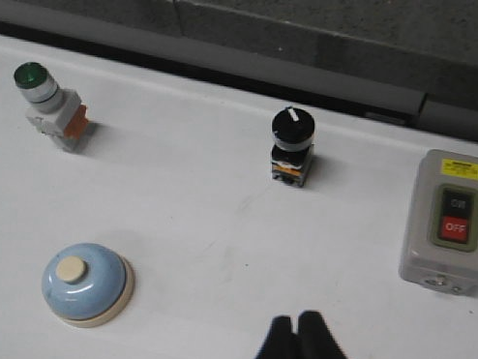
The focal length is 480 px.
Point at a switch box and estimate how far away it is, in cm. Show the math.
Location: (449, 229)
Endpoints: (439, 291), (465, 155)
Apparent size = sqrt((465 - 439)^2 + (291 - 155)^2) = 138 px
Physical size: about 10.9 cm
Depth = focal length * physical size / apparent size = 480 * 10.9 / 138 = 37.9 cm
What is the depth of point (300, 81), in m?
0.455
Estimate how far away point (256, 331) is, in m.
0.366
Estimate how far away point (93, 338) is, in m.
0.360
